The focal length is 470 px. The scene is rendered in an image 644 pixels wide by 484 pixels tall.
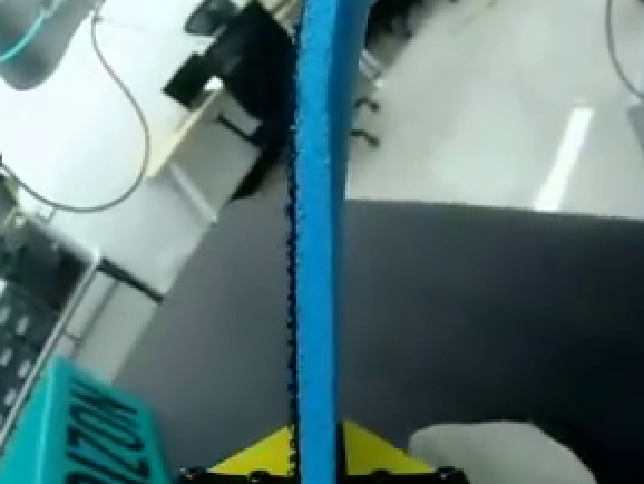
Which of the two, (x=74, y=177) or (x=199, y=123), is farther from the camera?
(x=74, y=177)

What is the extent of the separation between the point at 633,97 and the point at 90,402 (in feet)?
3.62

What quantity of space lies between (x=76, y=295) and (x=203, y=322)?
204.0cm

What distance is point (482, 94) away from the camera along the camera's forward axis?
1.90 m

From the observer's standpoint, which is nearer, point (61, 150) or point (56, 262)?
point (56, 262)

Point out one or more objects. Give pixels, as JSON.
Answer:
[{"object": "insole", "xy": [337, 146]}]

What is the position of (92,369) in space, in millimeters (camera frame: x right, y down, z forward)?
(-1543, 849, 2816)

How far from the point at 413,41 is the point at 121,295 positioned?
2.51 m

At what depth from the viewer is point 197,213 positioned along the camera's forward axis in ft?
10.08

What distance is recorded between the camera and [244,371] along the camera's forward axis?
490mm

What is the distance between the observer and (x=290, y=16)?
9.087ft

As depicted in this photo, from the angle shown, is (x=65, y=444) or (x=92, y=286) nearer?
(x=65, y=444)

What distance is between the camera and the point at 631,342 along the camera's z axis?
8.15 inches

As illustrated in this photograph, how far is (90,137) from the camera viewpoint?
2668 mm

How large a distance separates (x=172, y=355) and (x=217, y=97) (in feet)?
6.77

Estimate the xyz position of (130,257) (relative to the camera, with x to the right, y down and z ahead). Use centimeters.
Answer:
(-123.9, 9.9, 287.0)

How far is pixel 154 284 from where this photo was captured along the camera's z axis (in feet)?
9.76

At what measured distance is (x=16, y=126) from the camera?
2432 millimetres
